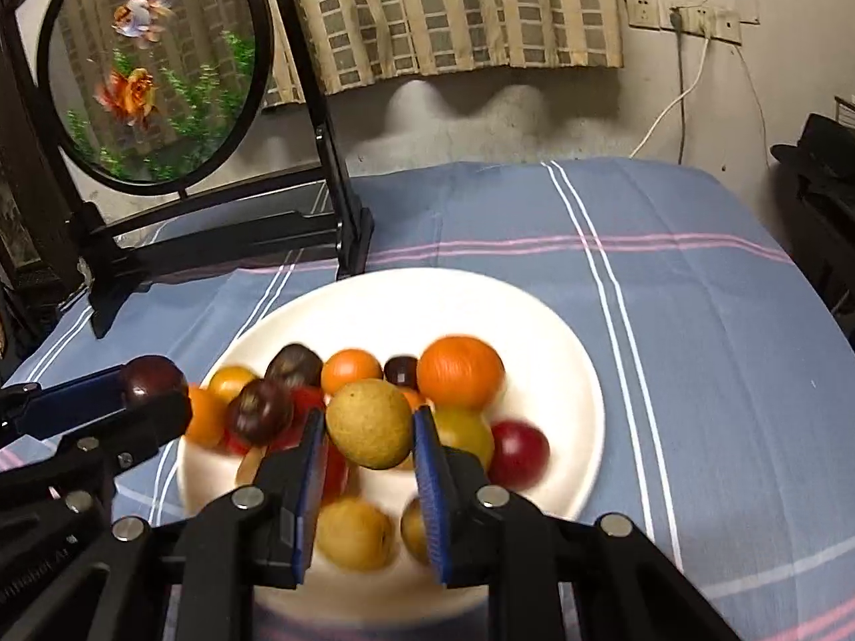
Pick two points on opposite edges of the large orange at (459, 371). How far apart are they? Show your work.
True size ≈ 4.3 cm
Opposite edges: (417, 367), (504, 377)
Apparent size = sqrt((504 - 417)^2 + (377 - 367)^2) = 88 px
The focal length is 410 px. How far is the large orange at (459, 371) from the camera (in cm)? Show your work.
Depth = focal length * true size / apparent size = 410 * 4.3 / 88 = 20.0 cm
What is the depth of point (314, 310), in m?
0.323
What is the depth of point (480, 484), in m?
0.086
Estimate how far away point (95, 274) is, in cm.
44.3
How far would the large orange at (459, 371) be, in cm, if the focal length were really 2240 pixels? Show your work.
Depth = focal length * true size / apparent size = 2240 * 4.3 / 88 = 109.5 cm
